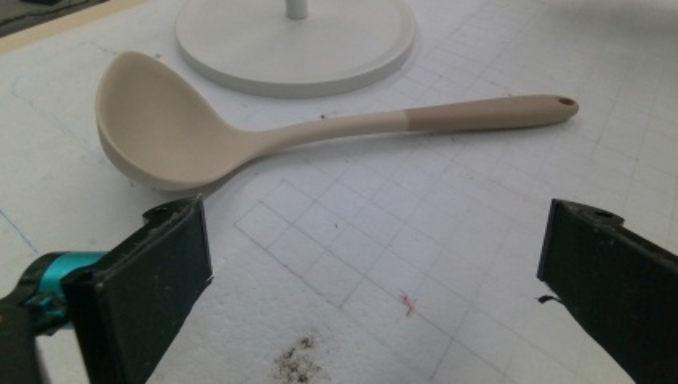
[request] Can you estimate how far the spot at pixel x=146, y=58 is from the spot at pixel x=546, y=106, in inches? Reply in plain English.
[reply] ~9.8 inches
[request] Camera-to-spot at pixel x=566, y=60 range, in inches? Reply in plain English.
[reply] 11.8 inches, roughly.
[request] How far off is the spot at pixel x=219, y=309 from the spot at pixel x=117, y=76, in inches? Reply in plain English.
[reply] Around 4.8 inches.
[request] Give me the range from the camera to the spot at pixel x=117, y=76. Measure in inches. Reply in plain English.
[reply] The depth is 6.6 inches.
[request] Distance of the spot at pixel x=394, y=340 from the lens, in inches? Reply in plain English.
[reply] The depth is 6.0 inches.
[request] Is the camera closer to the spot at pixel x=146, y=58 than to the spot at pixel x=219, y=309?
[reply] no
